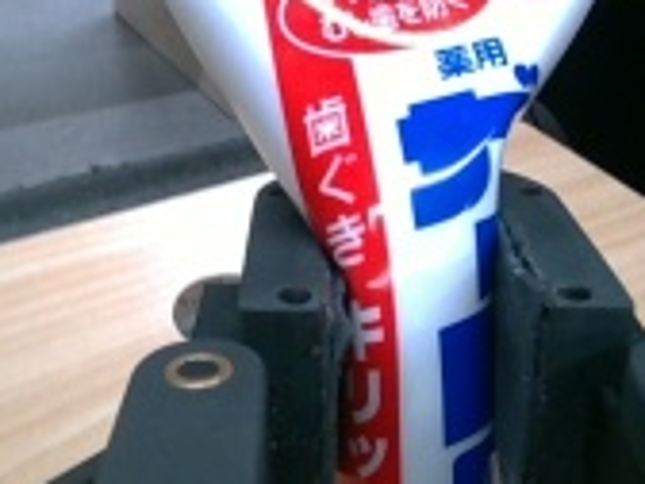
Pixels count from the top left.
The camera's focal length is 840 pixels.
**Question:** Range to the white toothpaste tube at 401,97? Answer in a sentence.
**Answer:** The depth is 8.8 centimeters.

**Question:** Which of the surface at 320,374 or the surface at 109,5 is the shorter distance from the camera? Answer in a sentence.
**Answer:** That's the surface at 320,374.

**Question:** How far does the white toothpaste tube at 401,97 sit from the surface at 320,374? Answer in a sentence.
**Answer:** I get 3.0 centimeters.

